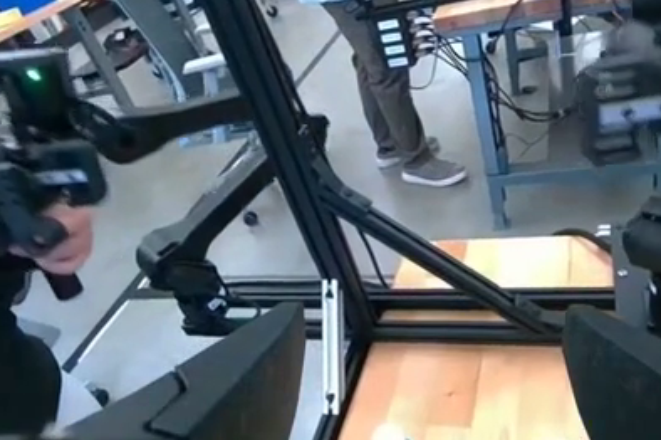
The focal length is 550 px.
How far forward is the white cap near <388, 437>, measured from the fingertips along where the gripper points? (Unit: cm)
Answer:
Roughly 27.8 cm ahead of the tips.
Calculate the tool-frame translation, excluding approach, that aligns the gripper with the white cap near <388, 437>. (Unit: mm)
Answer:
It's 11 mm to the left and 268 mm down in the gripper's frame.
